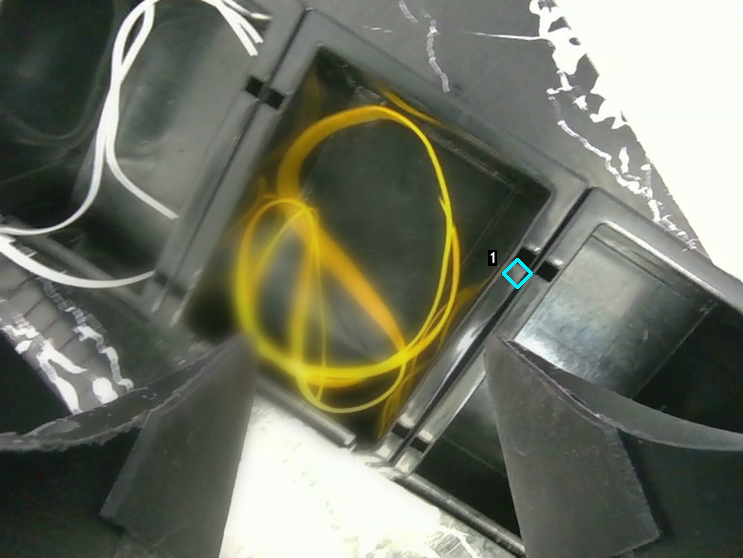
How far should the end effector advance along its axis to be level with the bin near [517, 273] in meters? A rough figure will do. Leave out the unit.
0.03
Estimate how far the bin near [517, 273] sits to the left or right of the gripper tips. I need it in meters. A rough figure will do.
right 0.06
